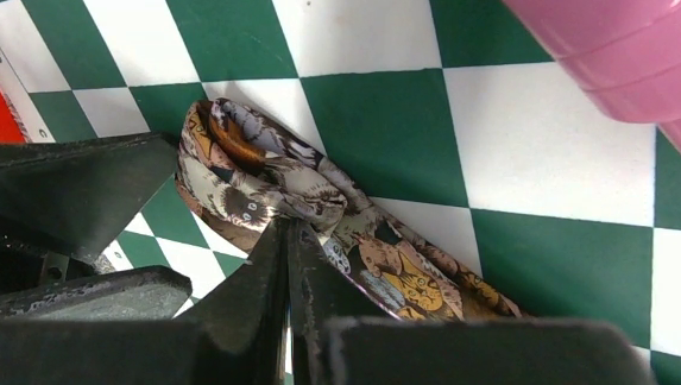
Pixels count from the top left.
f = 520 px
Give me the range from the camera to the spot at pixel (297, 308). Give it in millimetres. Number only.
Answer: 85
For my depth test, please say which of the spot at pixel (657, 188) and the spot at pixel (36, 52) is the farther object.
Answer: spot at pixel (36, 52)
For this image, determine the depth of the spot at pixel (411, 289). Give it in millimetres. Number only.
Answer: 138
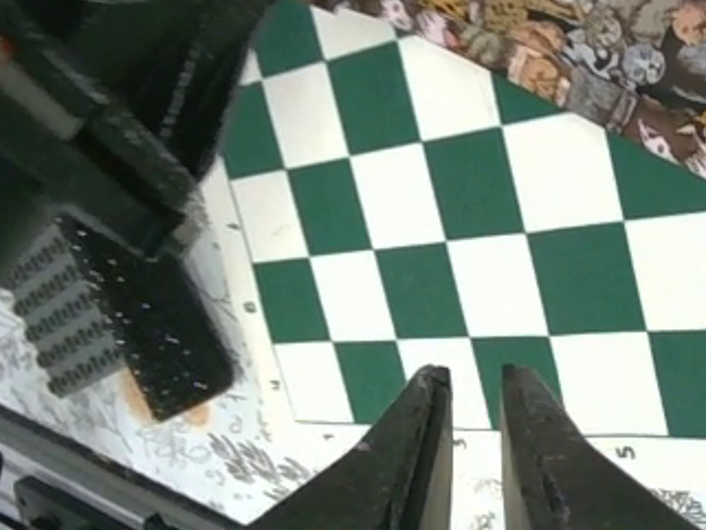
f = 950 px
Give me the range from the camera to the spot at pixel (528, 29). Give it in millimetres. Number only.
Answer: 283
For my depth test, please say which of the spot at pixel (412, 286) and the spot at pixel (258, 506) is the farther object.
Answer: spot at pixel (258, 506)
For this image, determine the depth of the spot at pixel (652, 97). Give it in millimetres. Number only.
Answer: 260
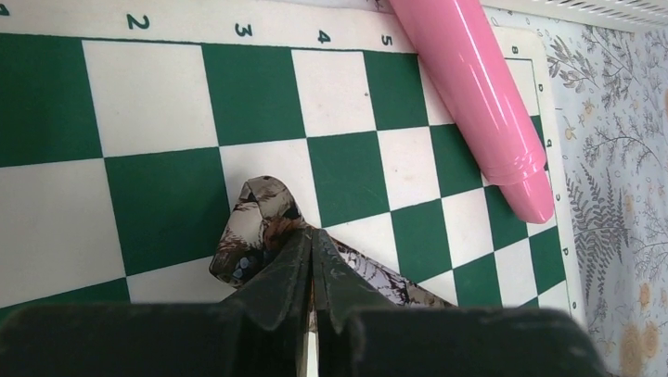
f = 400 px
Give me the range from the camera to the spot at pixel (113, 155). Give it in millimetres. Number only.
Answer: 120
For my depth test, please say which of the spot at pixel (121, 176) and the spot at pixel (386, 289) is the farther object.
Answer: spot at pixel (386, 289)
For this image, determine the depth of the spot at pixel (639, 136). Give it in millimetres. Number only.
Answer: 371
